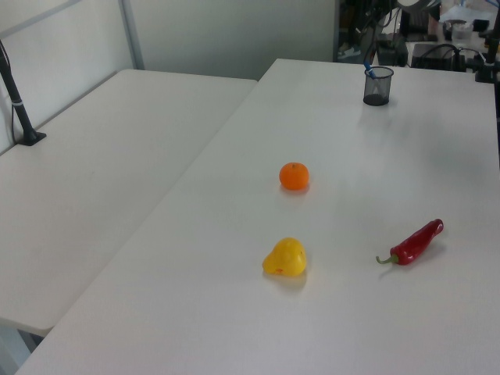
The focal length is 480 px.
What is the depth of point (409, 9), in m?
1.077
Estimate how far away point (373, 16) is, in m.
1.280
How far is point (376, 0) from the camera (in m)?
1.242
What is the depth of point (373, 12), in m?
1.265
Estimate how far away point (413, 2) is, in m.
1.055
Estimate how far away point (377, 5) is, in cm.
124.7
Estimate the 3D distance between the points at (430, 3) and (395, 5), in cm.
20.0
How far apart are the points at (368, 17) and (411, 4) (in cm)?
20.5
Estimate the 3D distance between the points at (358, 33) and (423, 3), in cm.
29.4
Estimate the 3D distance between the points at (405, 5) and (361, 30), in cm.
23.0
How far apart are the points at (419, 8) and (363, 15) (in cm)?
21.8
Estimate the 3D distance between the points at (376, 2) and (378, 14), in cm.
4.3
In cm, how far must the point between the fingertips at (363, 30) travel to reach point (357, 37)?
4.1
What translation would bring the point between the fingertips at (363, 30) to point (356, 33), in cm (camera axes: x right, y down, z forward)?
-2.8, 2.1, -3.6
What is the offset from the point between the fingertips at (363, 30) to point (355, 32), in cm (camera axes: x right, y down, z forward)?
-3.1, 1.7, -3.7
